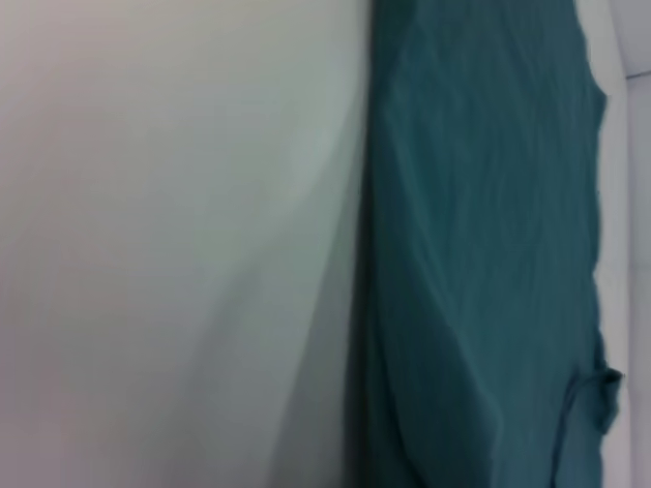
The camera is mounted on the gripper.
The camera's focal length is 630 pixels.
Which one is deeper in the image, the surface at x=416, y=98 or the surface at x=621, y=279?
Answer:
The surface at x=621, y=279
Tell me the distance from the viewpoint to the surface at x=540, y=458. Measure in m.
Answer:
~0.433 m
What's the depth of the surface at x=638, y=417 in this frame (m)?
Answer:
~0.873 m
